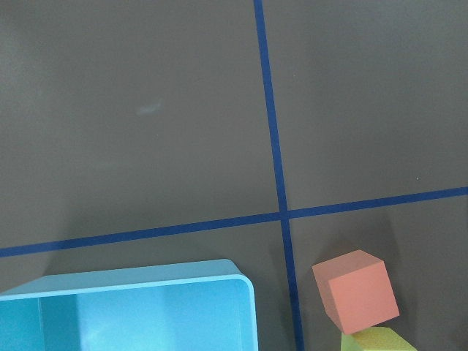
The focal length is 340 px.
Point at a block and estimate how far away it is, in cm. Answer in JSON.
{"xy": [353, 281], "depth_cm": 35.5}
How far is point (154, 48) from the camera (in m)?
0.399
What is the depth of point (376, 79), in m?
0.418
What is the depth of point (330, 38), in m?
0.414
